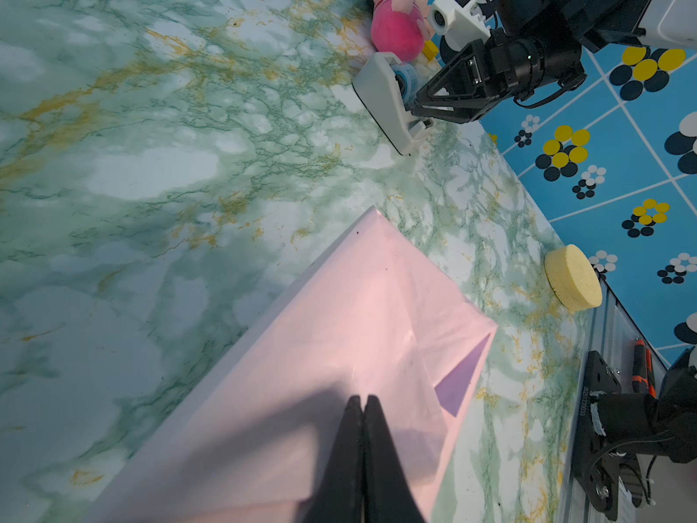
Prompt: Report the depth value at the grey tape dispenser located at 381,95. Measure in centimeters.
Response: 35.5

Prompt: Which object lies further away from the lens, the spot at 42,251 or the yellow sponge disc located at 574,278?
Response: yellow sponge disc located at 574,278

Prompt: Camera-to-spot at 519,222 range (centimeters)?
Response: 48.7

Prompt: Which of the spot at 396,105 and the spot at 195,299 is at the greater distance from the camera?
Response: spot at 396,105

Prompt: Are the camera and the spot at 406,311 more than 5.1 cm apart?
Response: Yes

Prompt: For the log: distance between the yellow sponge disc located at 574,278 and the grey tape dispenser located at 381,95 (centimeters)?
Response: 38.8

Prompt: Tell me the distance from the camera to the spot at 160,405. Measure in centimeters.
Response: 17.8

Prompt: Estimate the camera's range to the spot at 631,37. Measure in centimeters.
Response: 25.8

